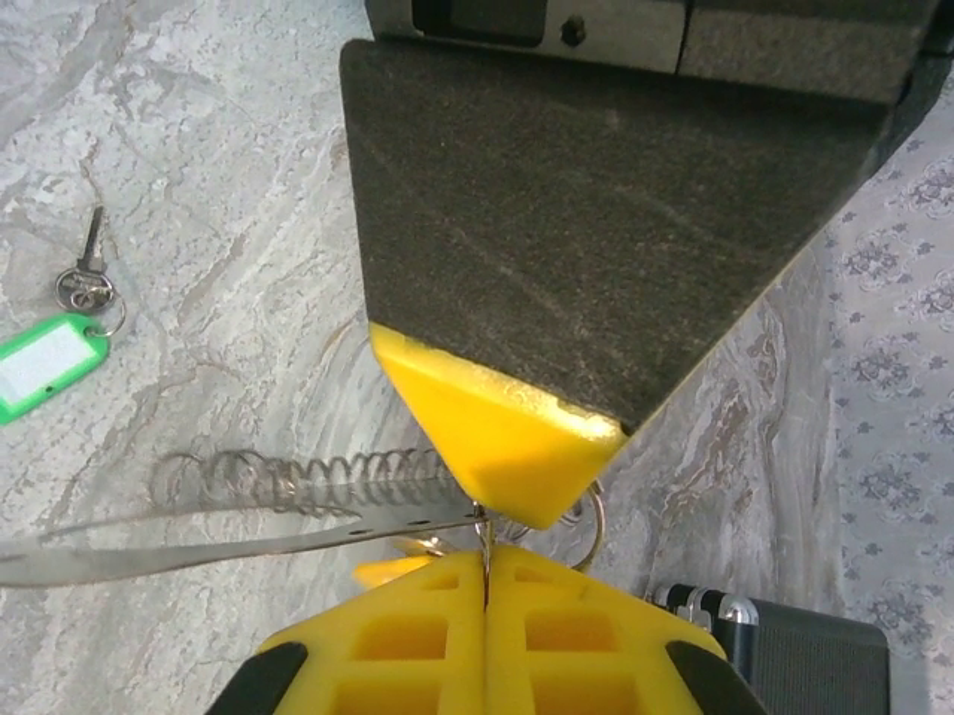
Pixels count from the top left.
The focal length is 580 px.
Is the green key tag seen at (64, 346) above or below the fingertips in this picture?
above

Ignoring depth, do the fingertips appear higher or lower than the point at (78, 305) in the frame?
lower

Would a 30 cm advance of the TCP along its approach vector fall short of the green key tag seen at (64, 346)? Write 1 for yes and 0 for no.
0

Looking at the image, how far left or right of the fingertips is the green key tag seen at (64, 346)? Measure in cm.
14.6 to the left

